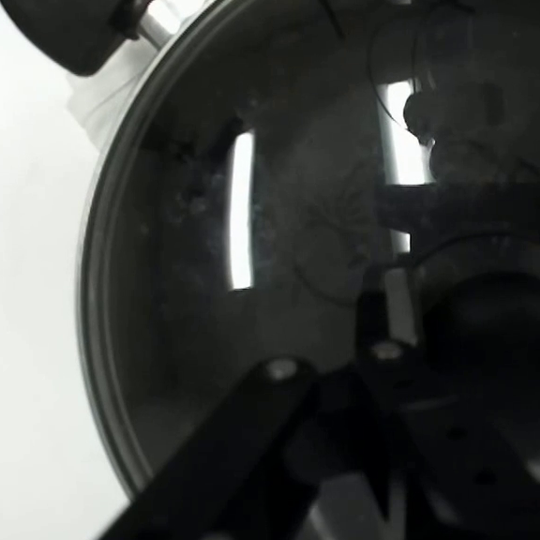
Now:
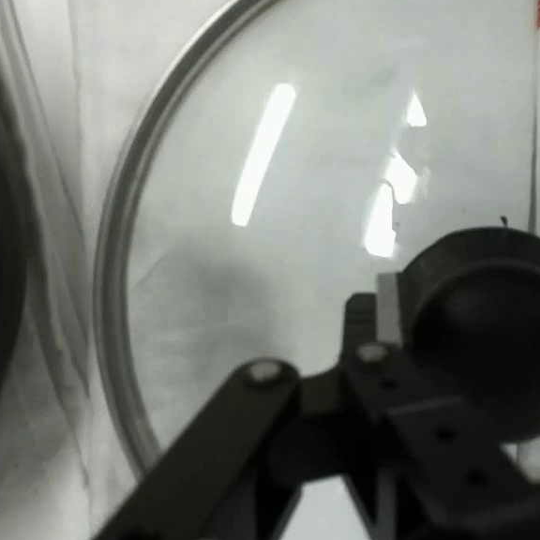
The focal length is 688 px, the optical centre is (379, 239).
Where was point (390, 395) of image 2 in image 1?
on the gripper
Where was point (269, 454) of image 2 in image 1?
on the gripper
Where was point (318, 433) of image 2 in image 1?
on the gripper
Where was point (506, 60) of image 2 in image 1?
out of view
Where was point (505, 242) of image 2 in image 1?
moved
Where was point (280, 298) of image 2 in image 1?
out of view
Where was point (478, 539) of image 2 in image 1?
on the gripper
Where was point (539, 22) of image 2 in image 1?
out of view
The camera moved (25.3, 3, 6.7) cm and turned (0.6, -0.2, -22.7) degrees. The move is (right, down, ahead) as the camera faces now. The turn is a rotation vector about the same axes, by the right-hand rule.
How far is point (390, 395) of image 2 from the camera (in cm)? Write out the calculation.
Same point in image 1: it moves with the camera, so can't triangulate
Estimated depth ≈ 11.2 cm
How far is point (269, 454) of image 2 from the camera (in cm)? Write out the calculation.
Same point in image 1: it moves with the camera, so can't triangulate
Estimated depth ≈ 10.2 cm
